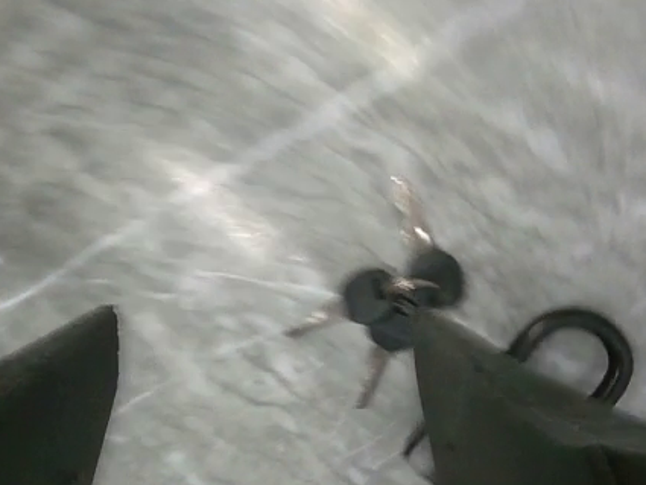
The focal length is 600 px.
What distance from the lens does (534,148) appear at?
0.23 metres

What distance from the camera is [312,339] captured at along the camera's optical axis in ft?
0.87

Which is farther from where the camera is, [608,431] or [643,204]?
[643,204]

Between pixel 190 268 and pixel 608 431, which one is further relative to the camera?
pixel 190 268

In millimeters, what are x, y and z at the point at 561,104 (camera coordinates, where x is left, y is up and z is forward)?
(-89, 52, 230)

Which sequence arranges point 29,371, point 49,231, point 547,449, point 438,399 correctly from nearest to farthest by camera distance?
point 547,449, point 29,371, point 438,399, point 49,231

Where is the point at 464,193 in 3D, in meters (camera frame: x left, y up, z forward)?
(-0.056, 0.019, 0.243)

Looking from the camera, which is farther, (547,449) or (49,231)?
(49,231)

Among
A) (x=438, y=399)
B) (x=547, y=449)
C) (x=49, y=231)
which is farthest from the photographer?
(x=49, y=231)

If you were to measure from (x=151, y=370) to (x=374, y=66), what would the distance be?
0.579 ft

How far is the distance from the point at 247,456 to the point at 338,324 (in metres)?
0.08

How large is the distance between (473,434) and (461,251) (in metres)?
0.15

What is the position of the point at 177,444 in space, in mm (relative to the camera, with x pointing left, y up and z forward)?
(72, -100, 290)

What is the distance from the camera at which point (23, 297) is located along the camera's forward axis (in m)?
0.30

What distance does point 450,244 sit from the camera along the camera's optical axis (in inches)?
9.69

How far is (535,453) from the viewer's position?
0.249 ft

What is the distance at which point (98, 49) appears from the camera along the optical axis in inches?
10.94

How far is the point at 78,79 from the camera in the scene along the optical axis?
0.28m

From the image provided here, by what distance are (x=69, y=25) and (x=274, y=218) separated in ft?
0.46

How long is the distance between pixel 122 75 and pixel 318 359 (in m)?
0.16

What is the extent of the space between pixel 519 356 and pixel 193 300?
0.14 meters

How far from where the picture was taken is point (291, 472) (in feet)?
0.90

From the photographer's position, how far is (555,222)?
23.5 centimetres
